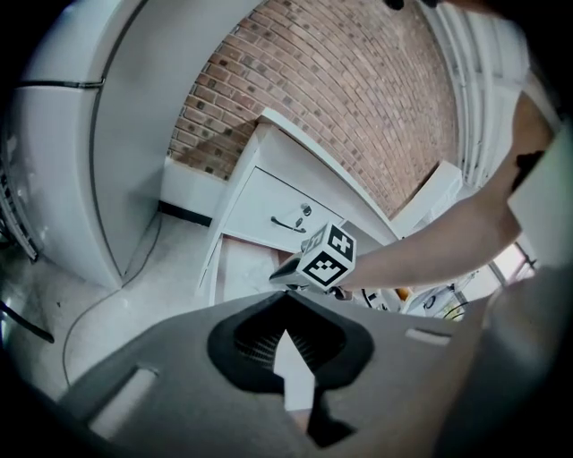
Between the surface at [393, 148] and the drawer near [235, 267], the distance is 140 centimeters.
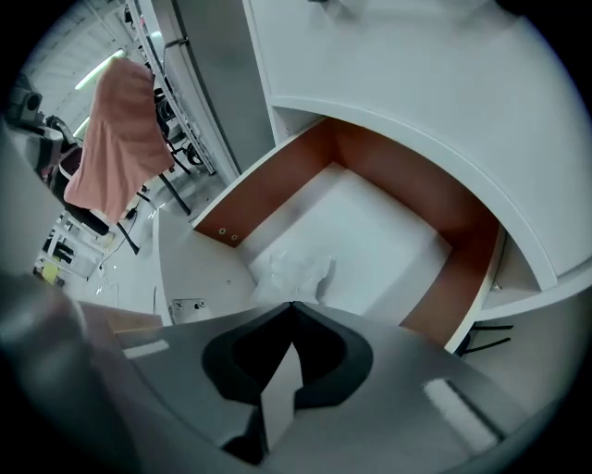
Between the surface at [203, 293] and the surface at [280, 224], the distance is 18 centimeters.
